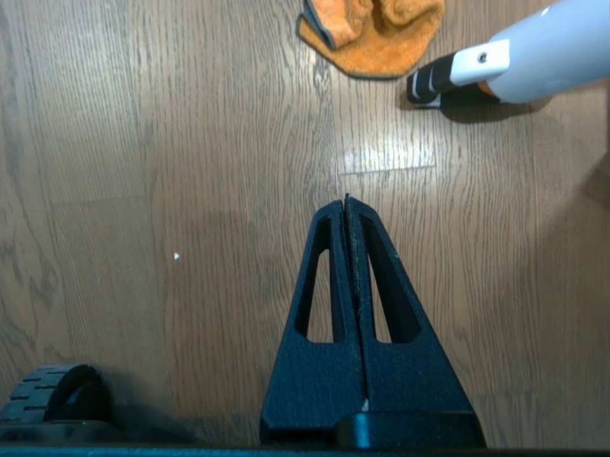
**Estimate the camera's range to pixel (438,188). (in centimeters) Leave out the unit.**
53.0

**Does pixel (485,51) fall at a range of less than 20 centimeters from the camera? Write 1 for yes and 0 for no.**
0

**camera to pixel (311,143) distance pls
(in centimeters) Leave out the unit.**
52.7

